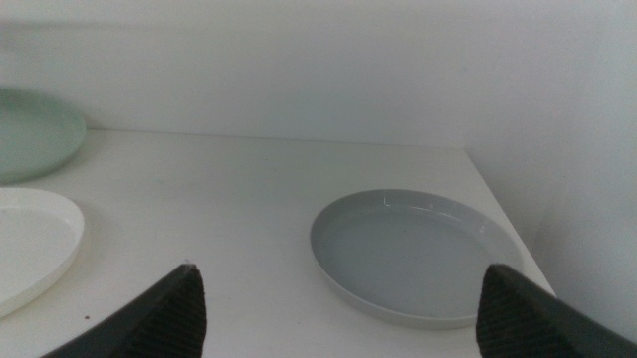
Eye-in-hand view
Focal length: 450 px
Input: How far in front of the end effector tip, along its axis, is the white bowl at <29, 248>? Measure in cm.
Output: Roughly 23.8 centimeters
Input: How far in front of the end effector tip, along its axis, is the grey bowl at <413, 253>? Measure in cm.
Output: Roughly 26.4 centimeters
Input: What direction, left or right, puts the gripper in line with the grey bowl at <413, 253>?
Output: Right
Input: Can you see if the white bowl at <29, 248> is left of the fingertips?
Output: Yes
